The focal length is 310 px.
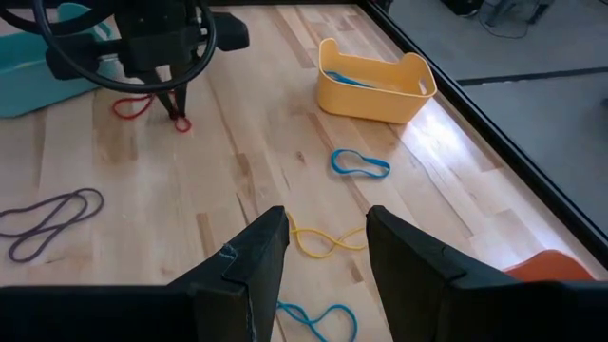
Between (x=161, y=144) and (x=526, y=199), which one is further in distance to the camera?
(x=526, y=199)

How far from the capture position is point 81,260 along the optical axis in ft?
0.84

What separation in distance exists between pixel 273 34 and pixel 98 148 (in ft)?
1.08

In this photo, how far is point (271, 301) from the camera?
0.08 meters

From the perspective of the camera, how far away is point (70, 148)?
12.59 inches

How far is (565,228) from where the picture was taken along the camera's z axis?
36.4 cm

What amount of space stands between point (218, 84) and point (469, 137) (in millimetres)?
362

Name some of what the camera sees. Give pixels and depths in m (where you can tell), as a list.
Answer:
- blue oval band (361, 163)
- yellow twisted band (323, 237)
- yellow tub (376, 80): 0.472 m

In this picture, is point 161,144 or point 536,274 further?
point 161,144

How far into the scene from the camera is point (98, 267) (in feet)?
0.83

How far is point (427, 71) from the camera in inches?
16.62

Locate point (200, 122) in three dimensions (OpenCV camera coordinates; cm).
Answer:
(-12.3, -5.6, 37.3)

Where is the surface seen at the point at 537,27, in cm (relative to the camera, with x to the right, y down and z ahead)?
(234.1, -141.5, 305.1)

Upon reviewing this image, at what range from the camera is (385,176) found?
367mm

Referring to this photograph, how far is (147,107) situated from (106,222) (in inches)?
6.12

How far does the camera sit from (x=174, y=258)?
269 mm

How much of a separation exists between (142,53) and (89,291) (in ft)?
0.91

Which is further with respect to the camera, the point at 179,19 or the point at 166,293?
the point at 179,19
